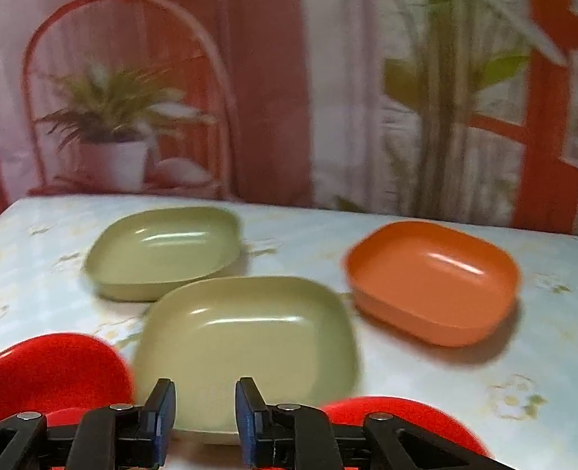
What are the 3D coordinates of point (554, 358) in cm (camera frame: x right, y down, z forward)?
(21.2, 8.5, 27.3)

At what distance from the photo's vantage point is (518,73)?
1.399 feet

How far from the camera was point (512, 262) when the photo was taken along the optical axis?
330 millimetres

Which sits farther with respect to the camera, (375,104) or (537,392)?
(375,104)

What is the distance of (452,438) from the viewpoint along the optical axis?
17.2 centimetres

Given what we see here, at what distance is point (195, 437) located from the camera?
20.4 cm

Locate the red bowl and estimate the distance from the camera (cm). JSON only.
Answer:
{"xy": [44, 380], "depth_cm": 22.4}

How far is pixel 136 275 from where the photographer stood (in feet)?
1.242

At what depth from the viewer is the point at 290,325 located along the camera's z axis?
1.008 feet

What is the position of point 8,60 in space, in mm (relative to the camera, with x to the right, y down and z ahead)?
(-473, -332, 586)

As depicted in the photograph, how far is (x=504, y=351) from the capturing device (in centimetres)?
28.3

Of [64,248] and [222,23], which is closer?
[64,248]

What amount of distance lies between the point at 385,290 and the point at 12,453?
0.322 metres

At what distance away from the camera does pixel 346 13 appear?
459 mm

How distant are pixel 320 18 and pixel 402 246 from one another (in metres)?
0.289

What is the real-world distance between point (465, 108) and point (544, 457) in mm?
393

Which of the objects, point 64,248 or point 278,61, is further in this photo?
point 278,61

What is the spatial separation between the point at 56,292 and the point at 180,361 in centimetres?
17.1
